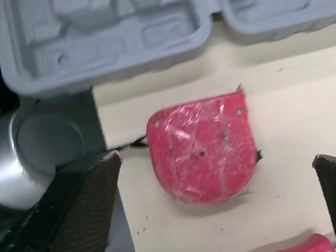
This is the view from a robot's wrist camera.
Looking at the picture, what's the actual width of the tape measure at (x=201, y=147)? No need to be exact.
=> 5 cm
